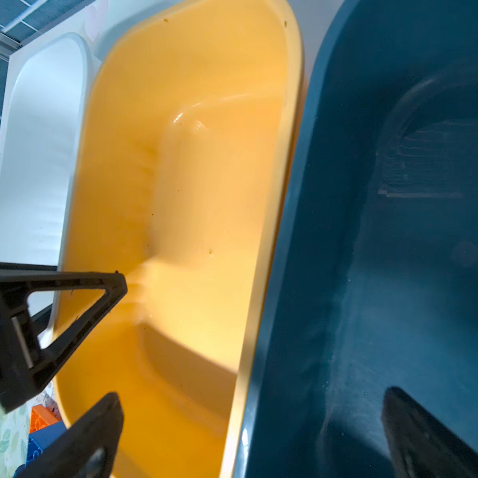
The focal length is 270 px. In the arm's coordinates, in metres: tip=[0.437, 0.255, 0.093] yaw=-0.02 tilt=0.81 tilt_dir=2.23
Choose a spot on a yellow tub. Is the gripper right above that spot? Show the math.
Yellow tub: pixel (188, 133)
Spot straight below the gripper: (258, 396)
Offset right in the picture ≈ -0.097 m
Offset up in the picture ≈ 0.154 m
Picture right, in the arm's axes = (cos(yaw), sin(yaw)) = (cos(-0.02), sin(-0.02)) = (1.000, -0.020)
Picture up, in the arm's axes = (-sin(yaw), cos(yaw)) = (0.020, 1.000)
Move = offset right × picture right + offset up × picture up = -0.097 × (1.000, -0.020) + 0.154 × (0.020, 1.000) = (-0.094, 0.156) m
New position = tip + move = (0.437, 0.255) + (-0.094, 0.156) = (0.343, 0.411) m
Length of the move = √((-0.094)² + 0.156²) = 0.182 m
Lined up (within 0.02 m)? 0.182 ≥ 0.02, so no
